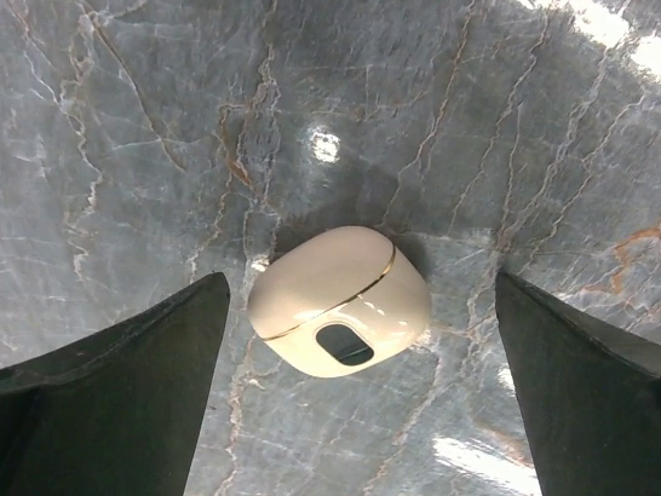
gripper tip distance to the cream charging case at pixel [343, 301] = 0.02 metres
